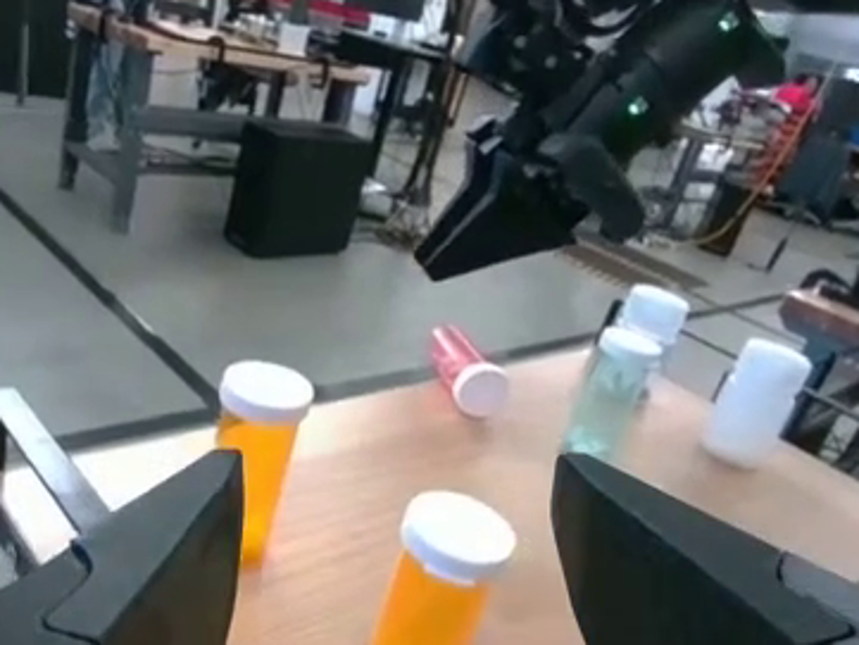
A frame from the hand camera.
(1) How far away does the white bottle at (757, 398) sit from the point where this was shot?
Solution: 385 millimetres.
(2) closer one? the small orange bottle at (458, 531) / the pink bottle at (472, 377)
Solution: The small orange bottle.
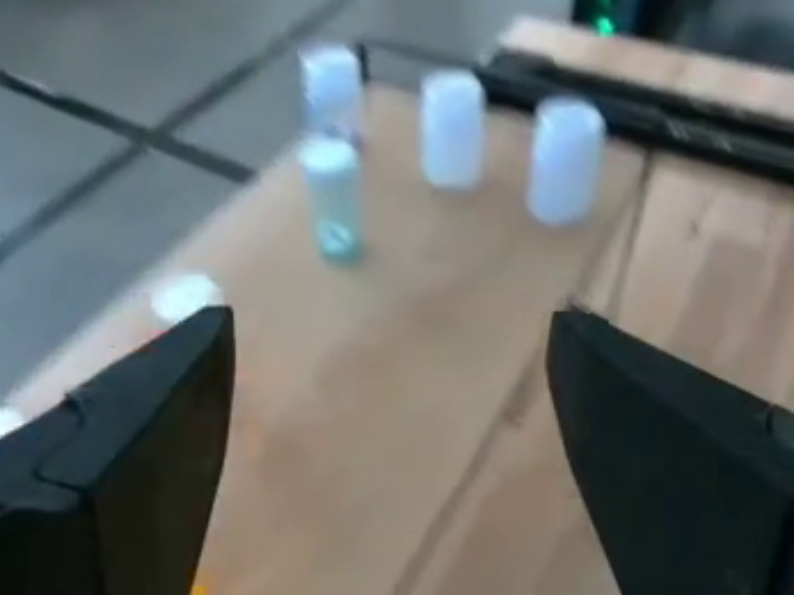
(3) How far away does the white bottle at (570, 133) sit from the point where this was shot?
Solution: 371 millimetres.
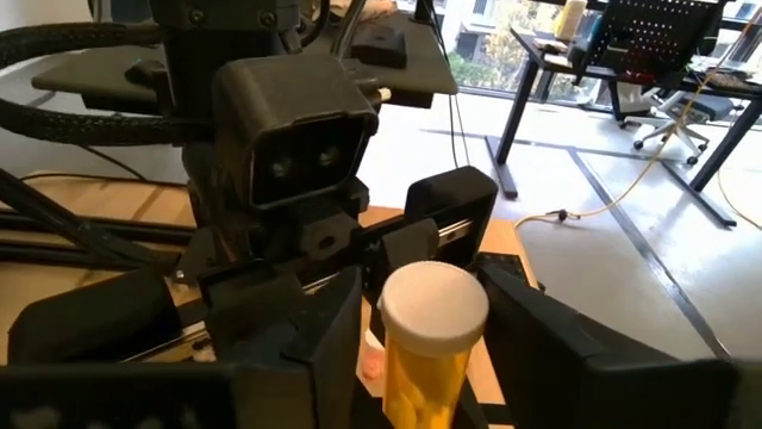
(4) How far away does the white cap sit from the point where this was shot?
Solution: 94 millimetres.
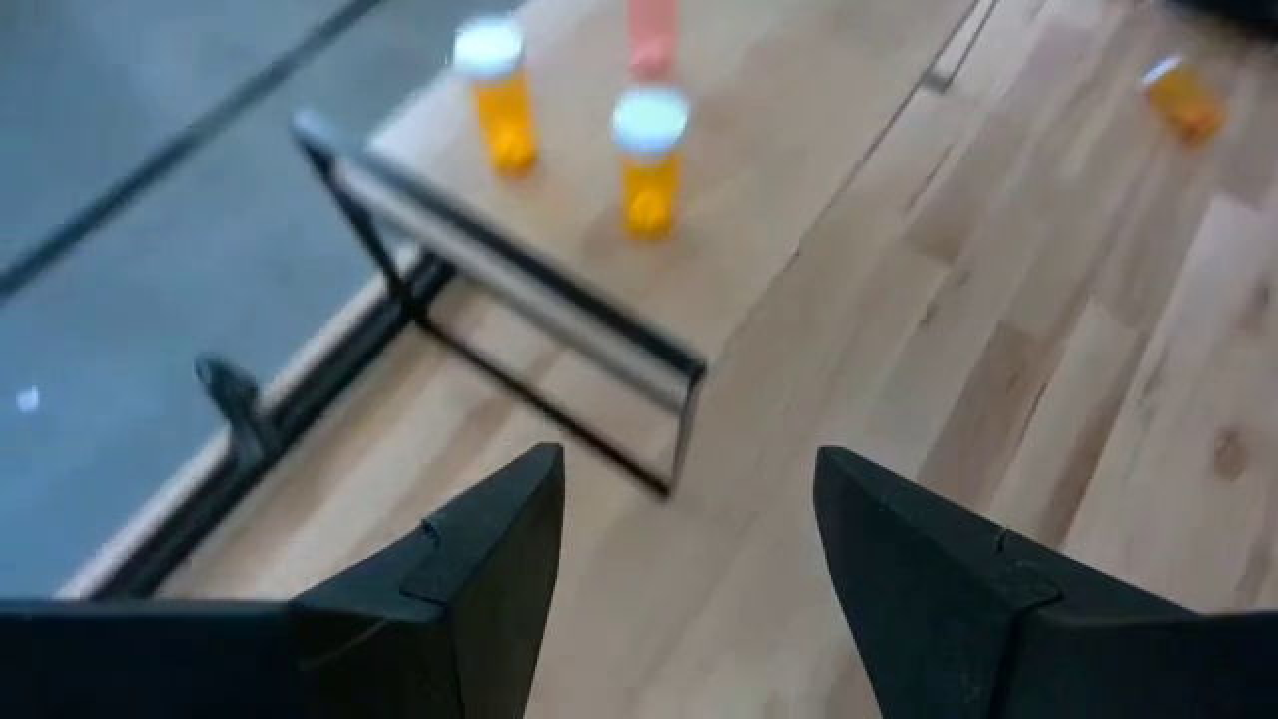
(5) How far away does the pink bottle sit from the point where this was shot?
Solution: 305 millimetres.
